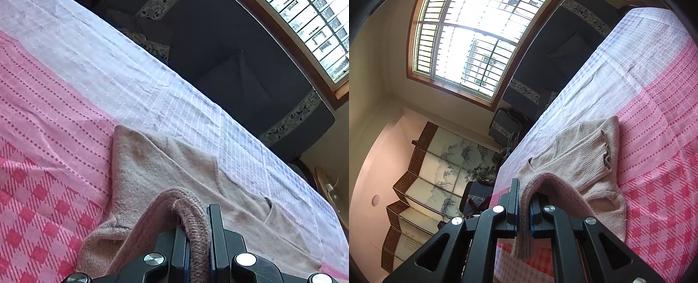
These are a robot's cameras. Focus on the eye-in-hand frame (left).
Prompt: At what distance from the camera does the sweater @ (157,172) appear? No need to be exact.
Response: The depth is 29 cm.

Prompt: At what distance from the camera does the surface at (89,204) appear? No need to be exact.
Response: The depth is 23 cm.

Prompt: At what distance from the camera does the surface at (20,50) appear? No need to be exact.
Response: The depth is 28 cm.

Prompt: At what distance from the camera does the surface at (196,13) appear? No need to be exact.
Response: The depth is 114 cm.

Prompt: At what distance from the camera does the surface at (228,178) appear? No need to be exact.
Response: The depth is 42 cm.

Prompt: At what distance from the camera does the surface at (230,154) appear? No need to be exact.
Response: The depth is 50 cm.

